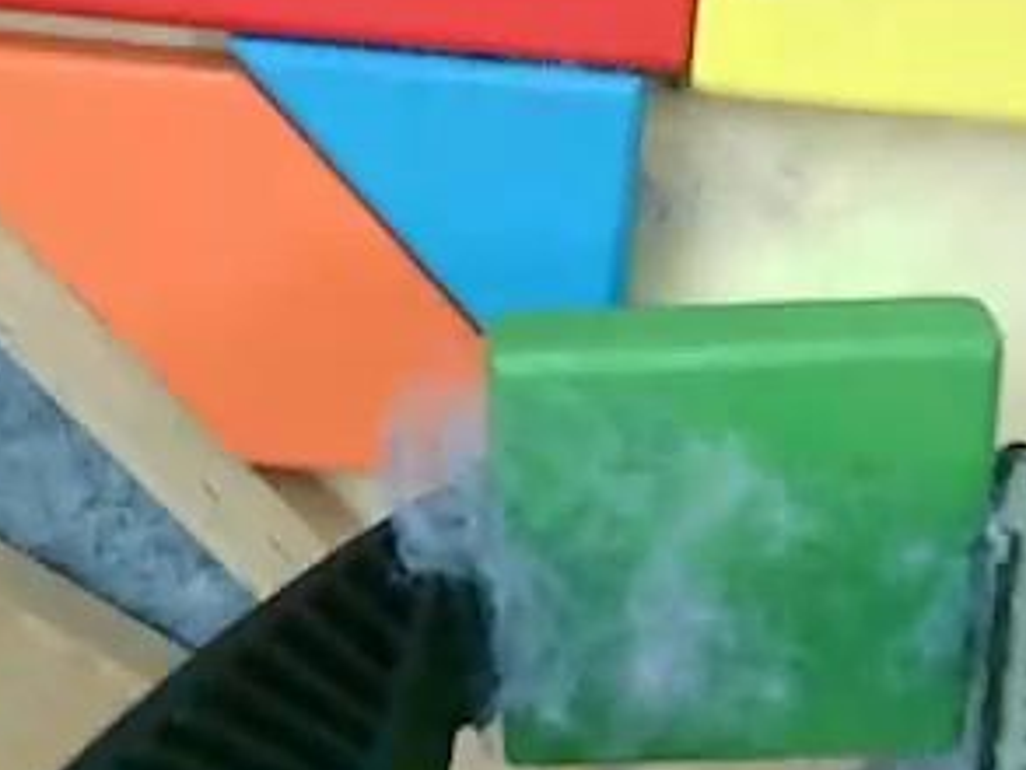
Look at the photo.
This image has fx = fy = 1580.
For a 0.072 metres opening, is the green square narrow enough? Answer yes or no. Yes
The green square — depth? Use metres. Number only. 0.118
